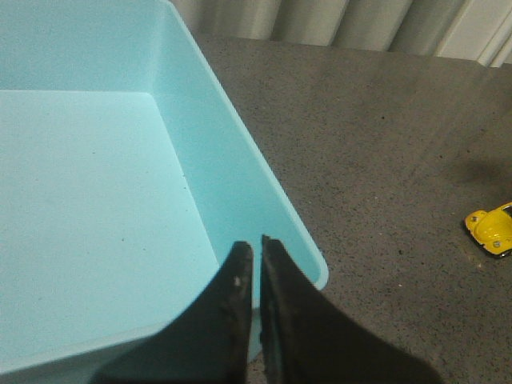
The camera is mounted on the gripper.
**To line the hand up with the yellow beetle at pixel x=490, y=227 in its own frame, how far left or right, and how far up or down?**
233 mm to the right, 112 mm down.

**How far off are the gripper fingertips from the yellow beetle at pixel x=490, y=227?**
About 358 mm.

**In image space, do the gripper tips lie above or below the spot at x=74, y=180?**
Below.

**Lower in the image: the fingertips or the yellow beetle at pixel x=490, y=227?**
The fingertips.

